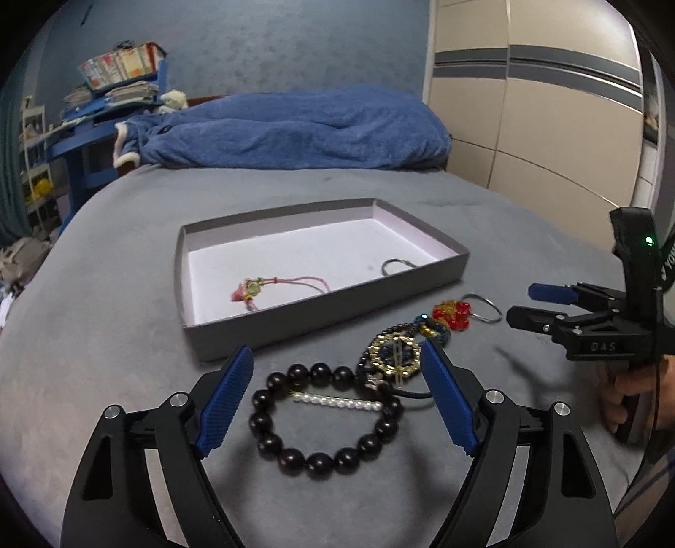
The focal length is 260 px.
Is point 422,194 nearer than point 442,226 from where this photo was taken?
No

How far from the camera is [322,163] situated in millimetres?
905

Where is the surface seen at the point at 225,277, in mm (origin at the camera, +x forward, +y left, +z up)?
(251, 116, 1)

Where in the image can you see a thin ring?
(396, 265)

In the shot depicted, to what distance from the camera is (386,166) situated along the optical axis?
939mm

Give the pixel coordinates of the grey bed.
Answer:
(105, 337)

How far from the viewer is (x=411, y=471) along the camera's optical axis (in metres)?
0.111

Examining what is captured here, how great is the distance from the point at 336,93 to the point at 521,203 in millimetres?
1164

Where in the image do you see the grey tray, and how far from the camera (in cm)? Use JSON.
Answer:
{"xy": [422, 278], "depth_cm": 23.7}

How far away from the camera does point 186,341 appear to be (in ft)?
0.578

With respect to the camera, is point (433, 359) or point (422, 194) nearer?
point (433, 359)

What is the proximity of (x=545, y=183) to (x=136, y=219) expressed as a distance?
5.376ft

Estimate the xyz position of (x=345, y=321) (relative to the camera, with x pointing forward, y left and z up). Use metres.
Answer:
(0.214, -0.006, -0.036)

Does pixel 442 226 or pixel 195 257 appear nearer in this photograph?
pixel 195 257

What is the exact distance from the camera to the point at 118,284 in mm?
217

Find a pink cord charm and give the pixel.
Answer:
[252,290]

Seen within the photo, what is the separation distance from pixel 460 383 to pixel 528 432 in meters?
0.033

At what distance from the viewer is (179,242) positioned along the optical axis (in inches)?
9.60

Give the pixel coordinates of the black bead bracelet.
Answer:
(325, 417)

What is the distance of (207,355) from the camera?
158 millimetres

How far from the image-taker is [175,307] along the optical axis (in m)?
0.205

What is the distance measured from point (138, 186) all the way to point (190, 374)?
2.136ft
